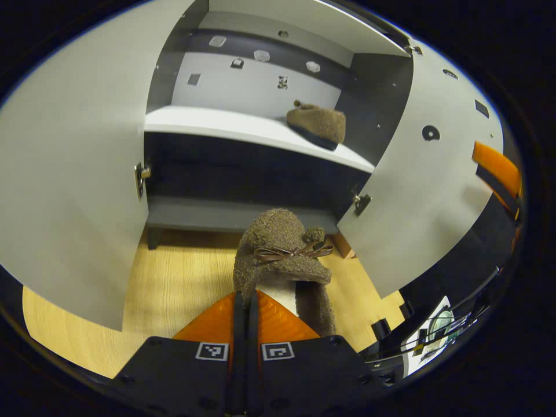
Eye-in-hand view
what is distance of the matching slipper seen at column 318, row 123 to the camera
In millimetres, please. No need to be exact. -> 310 mm
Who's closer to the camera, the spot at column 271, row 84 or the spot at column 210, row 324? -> the spot at column 210, row 324
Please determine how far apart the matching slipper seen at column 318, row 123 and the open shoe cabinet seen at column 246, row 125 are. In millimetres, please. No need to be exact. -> 134 mm
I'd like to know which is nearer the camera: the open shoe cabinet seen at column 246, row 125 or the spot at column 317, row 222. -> the open shoe cabinet seen at column 246, row 125
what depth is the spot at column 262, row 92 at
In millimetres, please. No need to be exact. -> 445 mm
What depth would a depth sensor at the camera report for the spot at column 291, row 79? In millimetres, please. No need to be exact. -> 435 mm
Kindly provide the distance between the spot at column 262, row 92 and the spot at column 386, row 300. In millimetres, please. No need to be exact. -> 840 mm
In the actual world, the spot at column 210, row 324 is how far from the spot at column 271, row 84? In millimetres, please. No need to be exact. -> 605 mm
